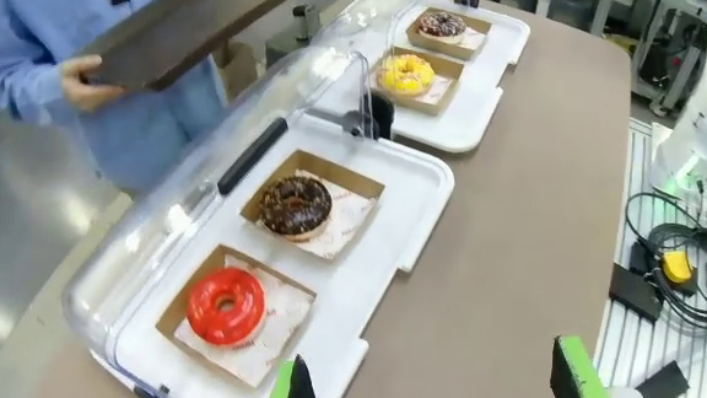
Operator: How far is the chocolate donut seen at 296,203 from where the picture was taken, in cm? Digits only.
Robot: 54.5
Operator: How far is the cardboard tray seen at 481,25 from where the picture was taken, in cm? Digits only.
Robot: 84.5
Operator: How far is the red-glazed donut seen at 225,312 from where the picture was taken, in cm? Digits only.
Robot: 45.3
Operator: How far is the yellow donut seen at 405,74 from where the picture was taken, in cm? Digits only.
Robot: 70.6
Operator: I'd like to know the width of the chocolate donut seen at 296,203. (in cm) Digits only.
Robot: 8.6
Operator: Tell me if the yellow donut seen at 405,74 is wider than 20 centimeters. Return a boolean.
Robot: False
